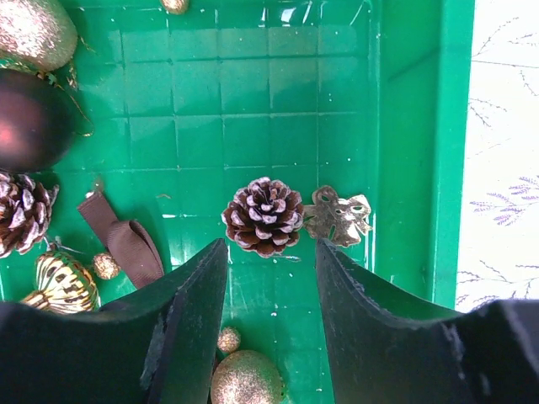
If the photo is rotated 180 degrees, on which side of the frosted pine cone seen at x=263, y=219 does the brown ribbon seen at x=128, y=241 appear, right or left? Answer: right
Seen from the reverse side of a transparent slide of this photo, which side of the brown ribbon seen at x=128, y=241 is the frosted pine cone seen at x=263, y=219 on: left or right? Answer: left
